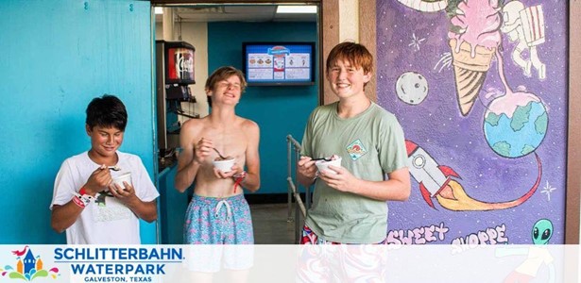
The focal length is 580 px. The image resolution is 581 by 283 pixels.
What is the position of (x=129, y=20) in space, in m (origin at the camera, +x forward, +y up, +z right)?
(2.68, 0.56, -0.74)

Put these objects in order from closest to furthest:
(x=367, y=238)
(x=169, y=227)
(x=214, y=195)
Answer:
1. (x=367, y=238)
2. (x=214, y=195)
3. (x=169, y=227)

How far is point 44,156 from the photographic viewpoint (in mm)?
2664

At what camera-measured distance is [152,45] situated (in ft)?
8.99

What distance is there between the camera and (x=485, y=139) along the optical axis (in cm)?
279

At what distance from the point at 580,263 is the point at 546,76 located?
3.10 feet

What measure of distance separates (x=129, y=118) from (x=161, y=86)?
1.71 meters

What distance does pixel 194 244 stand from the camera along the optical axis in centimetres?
242

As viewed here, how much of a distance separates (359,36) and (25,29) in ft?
4.99

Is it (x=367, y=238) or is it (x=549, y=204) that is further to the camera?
(x=549, y=204)

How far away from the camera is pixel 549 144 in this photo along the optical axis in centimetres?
282

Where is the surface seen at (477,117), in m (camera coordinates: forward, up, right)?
(2.77, 0.12, 0.90)

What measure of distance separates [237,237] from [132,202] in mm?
479

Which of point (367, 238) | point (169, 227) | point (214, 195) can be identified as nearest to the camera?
point (367, 238)

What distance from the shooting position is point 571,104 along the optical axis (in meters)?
2.79

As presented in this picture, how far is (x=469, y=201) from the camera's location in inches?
111

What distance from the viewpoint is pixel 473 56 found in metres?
2.74

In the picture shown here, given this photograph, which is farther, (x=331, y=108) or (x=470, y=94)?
(x=470, y=94)

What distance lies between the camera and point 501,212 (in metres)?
2.84

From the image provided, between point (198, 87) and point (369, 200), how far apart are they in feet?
16.7

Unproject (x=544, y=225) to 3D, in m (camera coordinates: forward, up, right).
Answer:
(2.86, -0.42, 1.26)

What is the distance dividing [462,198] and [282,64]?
13.2ft

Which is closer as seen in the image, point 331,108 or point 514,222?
point 331,108
